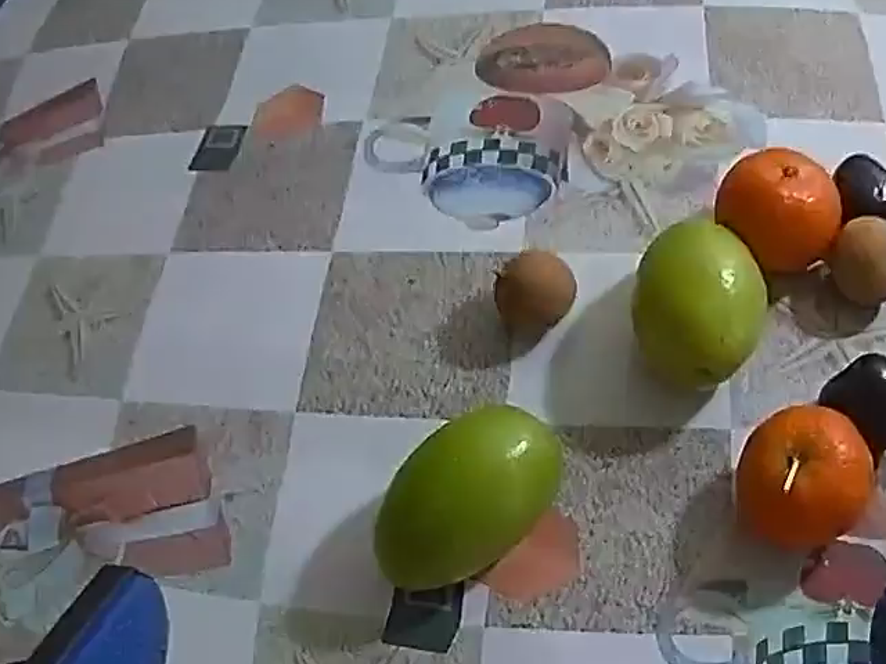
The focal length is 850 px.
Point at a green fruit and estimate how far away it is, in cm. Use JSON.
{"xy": [478, 483], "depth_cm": 21.1}
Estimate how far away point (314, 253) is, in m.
0.295
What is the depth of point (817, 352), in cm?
25.4
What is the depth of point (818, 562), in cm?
21.9
